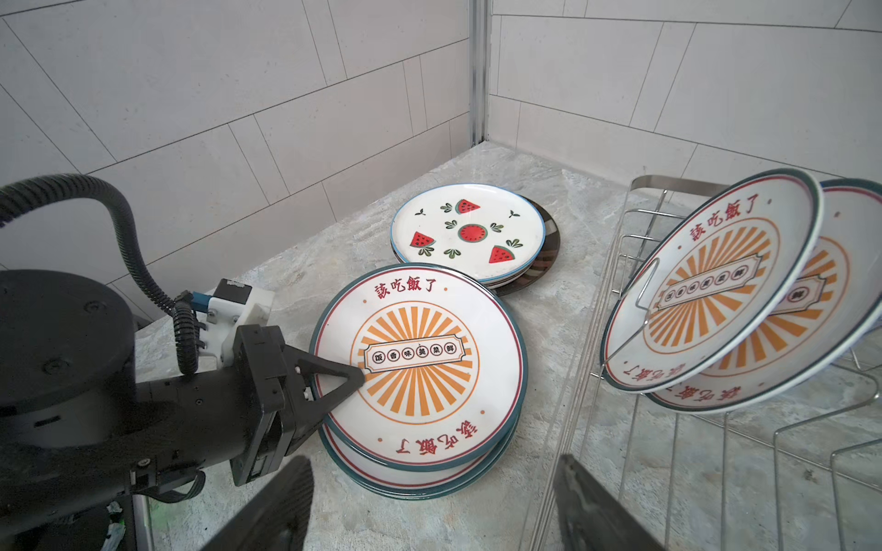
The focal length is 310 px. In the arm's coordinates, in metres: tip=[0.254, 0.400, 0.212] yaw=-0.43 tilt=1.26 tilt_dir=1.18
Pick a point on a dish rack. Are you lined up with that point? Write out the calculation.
Dish rack: at (785, 519)
Where the gripper would land if lowered vertically: below the picture
Gap right in the picture: about 0.245 m
Gap up in the picture: about 0.021 m
Picture right, in the arm's axes = (cos(yaw), sin(yaw)) = (cos(-0.43), sin(-0.43)) = (0.909, -0.417)
Picture up, in the arm's axes = (-sin(yaw), cos(yaw)) = (0.417, 0.909)
Move = gap right * picture right + gap up * picture up = 0.245 * (0.909, -0.417) + 0.021 * (0.417, 0.909) = (0.231, -0.083) m
Goal = tip + move = (0.254, 0.400) + (0.231, -0.083) = (0.485, 0.317) m
Length of the move = sqrt(0.231^2 + (-0.083)^2) = 0.245 m
Lined up (within 0.02 m)? 0.245 >= 0.02, so no
